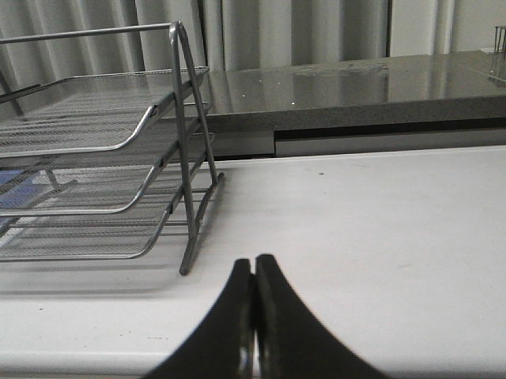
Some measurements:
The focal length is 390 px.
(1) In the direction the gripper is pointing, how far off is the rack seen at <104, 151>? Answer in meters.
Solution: 0.262 m.
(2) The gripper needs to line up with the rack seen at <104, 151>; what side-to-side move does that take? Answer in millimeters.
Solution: 145 mm to the left.
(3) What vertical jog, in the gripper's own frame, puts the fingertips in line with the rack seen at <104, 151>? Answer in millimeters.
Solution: 35 mm down.
